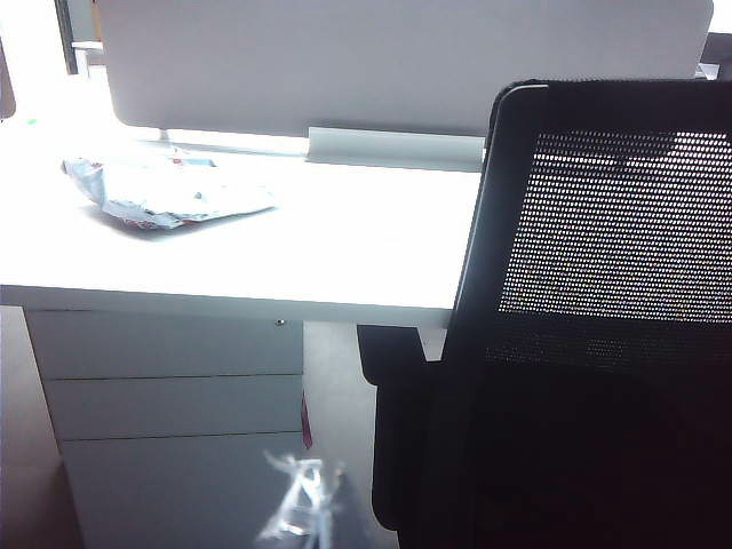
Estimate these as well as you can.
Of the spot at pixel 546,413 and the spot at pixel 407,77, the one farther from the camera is the spot at pixel 407,77.
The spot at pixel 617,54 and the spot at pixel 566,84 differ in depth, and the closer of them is the spot at pixel 566,84.
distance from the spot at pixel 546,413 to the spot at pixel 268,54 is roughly 83.2 cm
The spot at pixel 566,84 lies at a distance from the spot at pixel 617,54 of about 86.0 cm.
